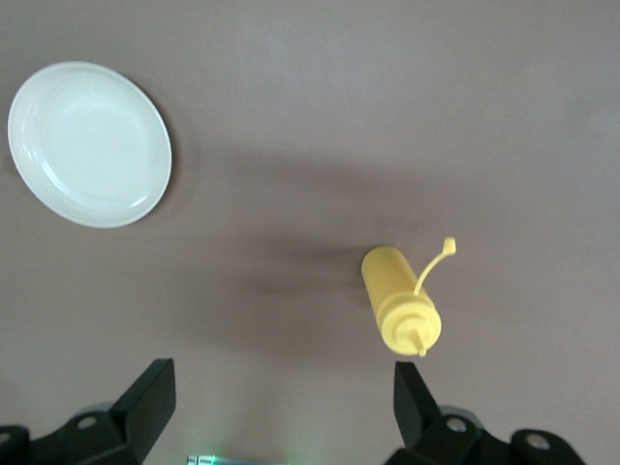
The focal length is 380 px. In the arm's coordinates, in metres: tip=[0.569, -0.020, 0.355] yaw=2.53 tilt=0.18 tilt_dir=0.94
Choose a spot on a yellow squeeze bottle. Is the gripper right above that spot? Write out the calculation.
Yellow squeeze bottle: pixel (405, 314)
Spot straight below the gripper: (302, 201)
Gap right in the picture ≈ 0.107 m
Gap up in the picture ≈ -0.086 m
Picture right, in the arm's axes = (cos(yaw), sin(yaw)) = (cos(2.53), sin(2.53)) = (-0.819, 0.574)
Picture up, in the arm's axes = (-sin(yaw), cos(yaw)) = (-0.574, -0.819)
Move = gap right × picture right + gap up × picture up = 0.107 × (-0.819, 0.574) + (-0.086) × (-0.574, -0.819) = (-0.038, 0.132) m
New position = tip + move = (0.569, -0.020) + (-0.038, 0.132) = (0.531, 0.112) m
Distance to move = √((-0.038)² + 0.132²) = 0.137 m
Lined up (within 0.02 m)? 0.137 ≥ 0.02, so no
